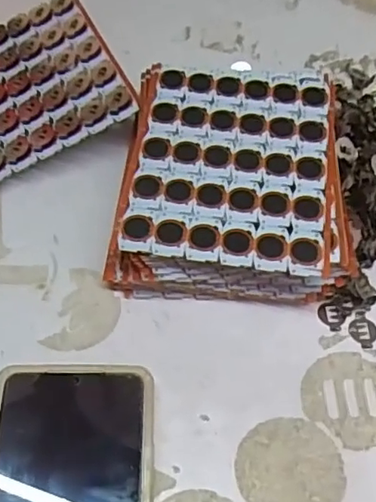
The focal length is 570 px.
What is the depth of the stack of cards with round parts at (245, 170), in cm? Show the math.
Opposite edges: (104, 263), (358, 264)
Real size ≈ 15.7 cm
Size in pixels = √((358 − 104)² + (264 − 263)²) = 254 px
Distance = focal length × real size / size in pixels = 570 × 15.7 / 254 = 35.2 cm
